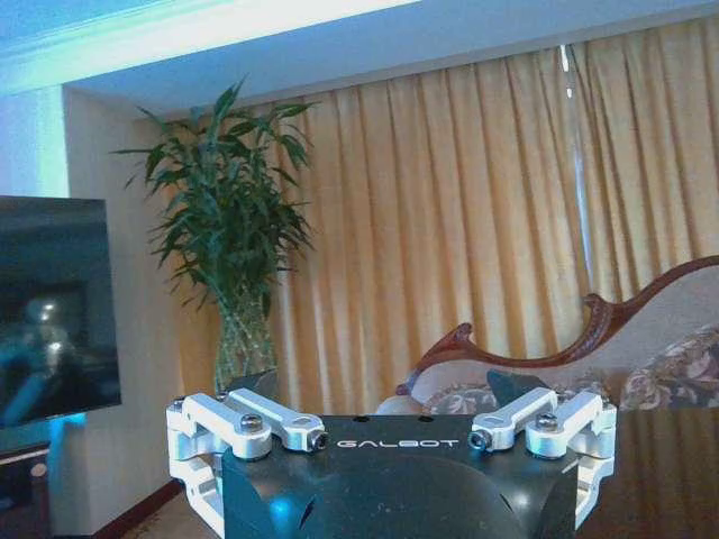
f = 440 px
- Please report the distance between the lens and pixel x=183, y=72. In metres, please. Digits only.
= 2.19
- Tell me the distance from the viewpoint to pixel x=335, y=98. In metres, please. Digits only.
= 2.71
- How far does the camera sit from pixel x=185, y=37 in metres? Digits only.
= 2.02
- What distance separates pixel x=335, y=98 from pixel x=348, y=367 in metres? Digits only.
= 1.65
